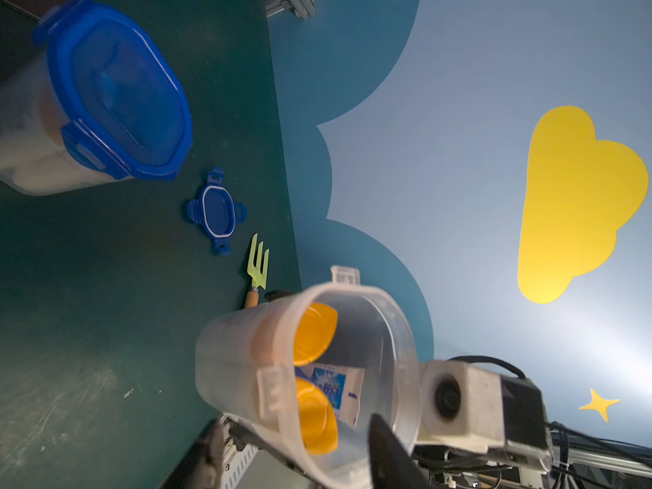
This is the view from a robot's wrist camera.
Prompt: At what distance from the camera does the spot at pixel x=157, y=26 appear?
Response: 13.5 inches

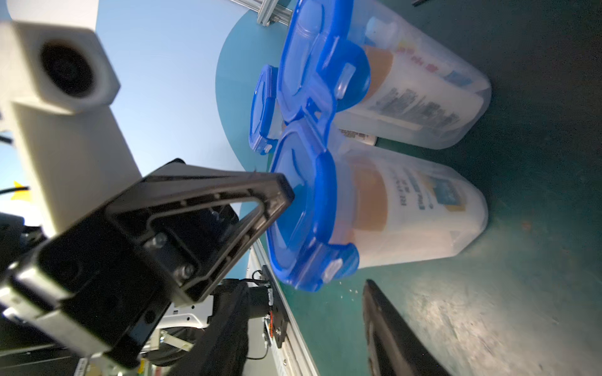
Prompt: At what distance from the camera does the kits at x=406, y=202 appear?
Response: 4.7 inches

